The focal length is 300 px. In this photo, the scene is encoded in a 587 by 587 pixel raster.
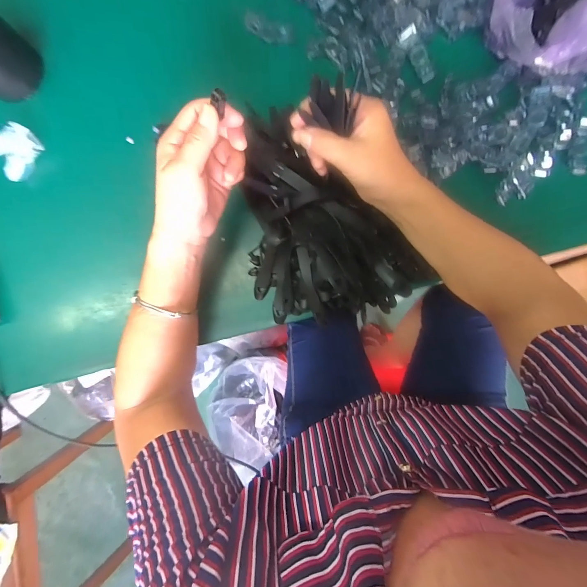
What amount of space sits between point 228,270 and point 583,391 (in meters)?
0.35

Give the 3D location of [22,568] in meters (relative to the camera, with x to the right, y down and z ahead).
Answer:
(-0.615, 0.625, 0.690)

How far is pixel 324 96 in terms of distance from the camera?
25.3cm

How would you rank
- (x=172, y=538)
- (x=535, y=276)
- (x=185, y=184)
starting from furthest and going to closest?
(x=535, y=276), (x=185, y=184), (x=172, y=538)

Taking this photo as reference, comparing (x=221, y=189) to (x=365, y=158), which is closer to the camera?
(x=365, y=158)

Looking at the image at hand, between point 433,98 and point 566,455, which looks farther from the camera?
point 433,98

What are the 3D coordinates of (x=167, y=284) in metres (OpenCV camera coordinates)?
(-0.120, -0.009, 0.290)

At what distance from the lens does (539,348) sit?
27.7cm

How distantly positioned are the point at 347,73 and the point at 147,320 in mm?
364

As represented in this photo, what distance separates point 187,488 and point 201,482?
10 mm

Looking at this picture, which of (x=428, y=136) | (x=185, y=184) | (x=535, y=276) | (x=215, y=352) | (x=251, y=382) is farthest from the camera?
(x=215, y=352)

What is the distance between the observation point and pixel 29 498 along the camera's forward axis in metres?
0.71

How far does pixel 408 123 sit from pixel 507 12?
149 mm

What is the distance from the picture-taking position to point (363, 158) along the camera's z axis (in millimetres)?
270

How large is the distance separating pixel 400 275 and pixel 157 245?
9.59 inches

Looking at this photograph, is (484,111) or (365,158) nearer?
(365,158)

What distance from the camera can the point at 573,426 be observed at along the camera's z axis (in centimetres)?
21.8

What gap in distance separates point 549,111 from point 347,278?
0.31 meters

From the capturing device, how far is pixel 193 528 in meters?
0.21

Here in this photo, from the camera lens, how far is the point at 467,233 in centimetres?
30.5

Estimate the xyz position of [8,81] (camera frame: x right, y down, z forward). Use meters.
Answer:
(-0.322, -0.239, 0.343)

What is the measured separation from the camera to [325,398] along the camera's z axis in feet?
1.72

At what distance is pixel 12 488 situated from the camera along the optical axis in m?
0.69
